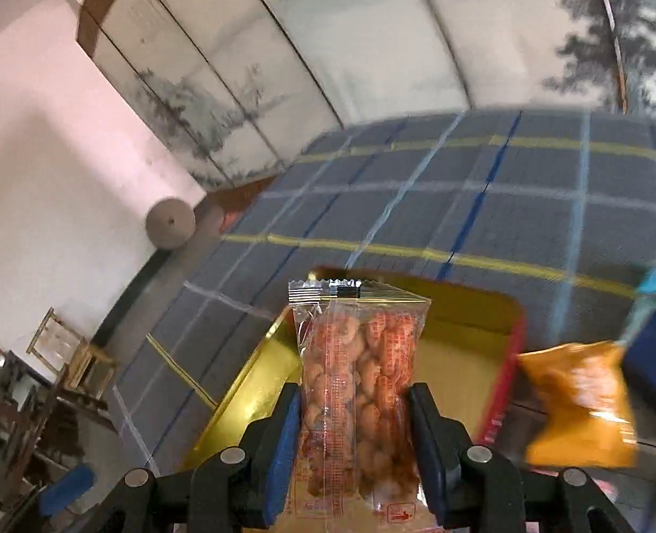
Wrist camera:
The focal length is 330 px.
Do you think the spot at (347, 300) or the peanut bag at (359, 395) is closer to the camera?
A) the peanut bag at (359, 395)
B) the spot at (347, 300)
A
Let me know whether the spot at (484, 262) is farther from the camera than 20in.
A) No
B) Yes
A
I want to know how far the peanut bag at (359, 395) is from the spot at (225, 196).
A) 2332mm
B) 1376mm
A
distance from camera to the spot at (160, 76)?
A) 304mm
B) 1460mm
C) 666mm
B
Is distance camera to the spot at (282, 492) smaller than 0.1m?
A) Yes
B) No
A
